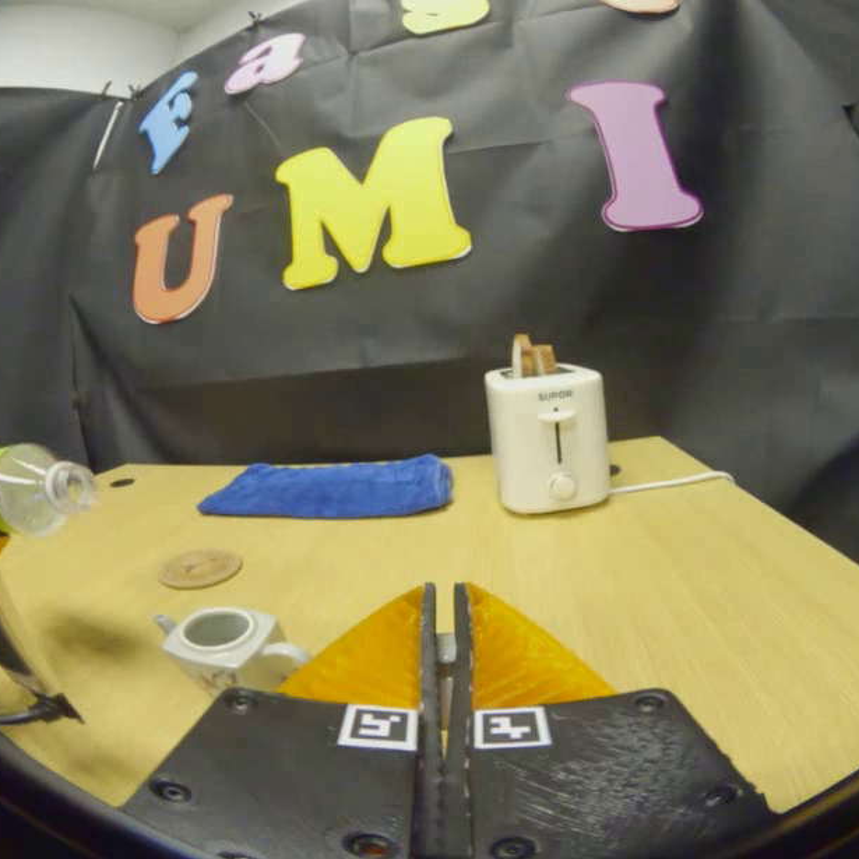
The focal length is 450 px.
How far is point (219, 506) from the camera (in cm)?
52.9
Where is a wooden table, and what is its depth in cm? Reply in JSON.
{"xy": [672, 577], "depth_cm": 28.9}
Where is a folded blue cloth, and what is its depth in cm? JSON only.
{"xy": [330, 486], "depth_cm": 57.4}
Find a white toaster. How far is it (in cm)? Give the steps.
Location: (548, 439)
Opposite edges: (492, 443), (607, 433)
Size in the image = sqrt((607 - 492)**2 + (443 - 433)**2) = 115 px
Actual size ~ 12.5 cm
Distance = focal length * actual size / size in the image = 450 * 12.5 / 115 = 48.9 cm
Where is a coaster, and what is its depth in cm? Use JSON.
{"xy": [201, 567], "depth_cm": 36.0}
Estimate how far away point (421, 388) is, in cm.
72.1
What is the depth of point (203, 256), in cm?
81.4
